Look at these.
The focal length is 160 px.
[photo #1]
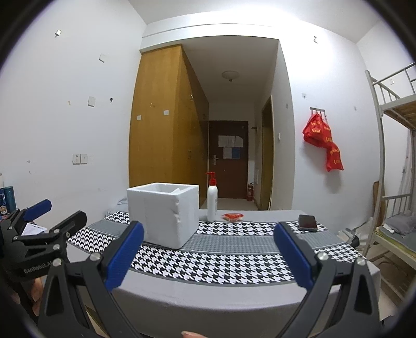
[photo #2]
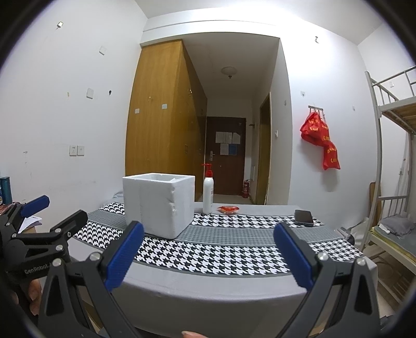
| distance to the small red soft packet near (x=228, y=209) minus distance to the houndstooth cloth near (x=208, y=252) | 27.2 centimetres. |
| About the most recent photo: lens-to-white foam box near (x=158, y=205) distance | 40.3 centimetres. |
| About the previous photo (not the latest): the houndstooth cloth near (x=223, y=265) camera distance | 34.0 centimetres. |
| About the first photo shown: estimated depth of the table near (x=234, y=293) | 24.1 centimetres. |
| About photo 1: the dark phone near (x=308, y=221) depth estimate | 53.6 centimetres. |
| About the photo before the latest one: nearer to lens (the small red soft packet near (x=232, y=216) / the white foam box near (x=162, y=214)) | The white foam box. |
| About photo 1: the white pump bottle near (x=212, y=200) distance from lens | 61.9 centimetres. |
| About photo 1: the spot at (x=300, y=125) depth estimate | 135.4 centimetres. |
